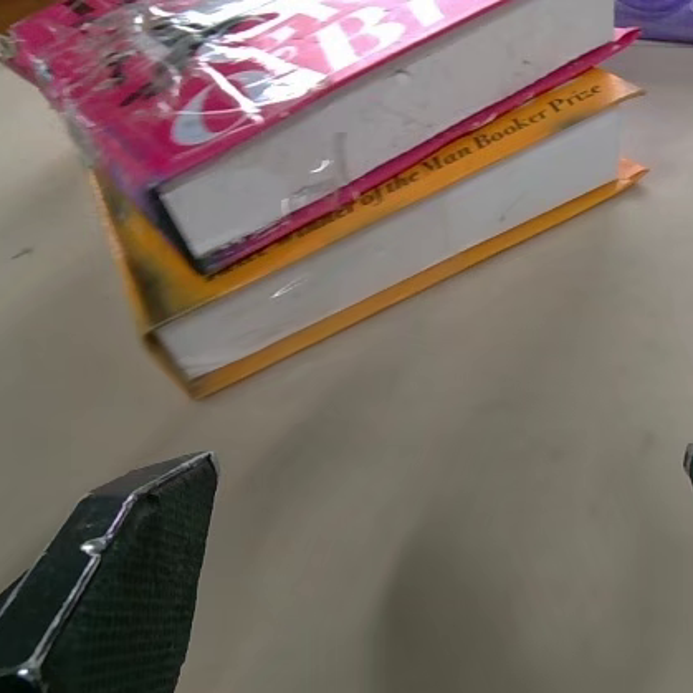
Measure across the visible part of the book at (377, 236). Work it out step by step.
Physical size ≈ 15.1 cm
Edges: (127, 291), (636, 181)
Size in the image = √((636 - 127)² + (291 - 181)²) = 521 px
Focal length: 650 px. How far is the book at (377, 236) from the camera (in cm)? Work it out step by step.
Distance = focal length × physical size / size in the image = 650 × 15.1 / 521 = 18.8 cm
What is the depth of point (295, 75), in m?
0.163
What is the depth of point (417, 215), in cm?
17.6
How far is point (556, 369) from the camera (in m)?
0.158
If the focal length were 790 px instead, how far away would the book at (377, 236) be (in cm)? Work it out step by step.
Distance = focal length × physical size / size in the image = 790 × 15.1 / 521 = 22.9 cm
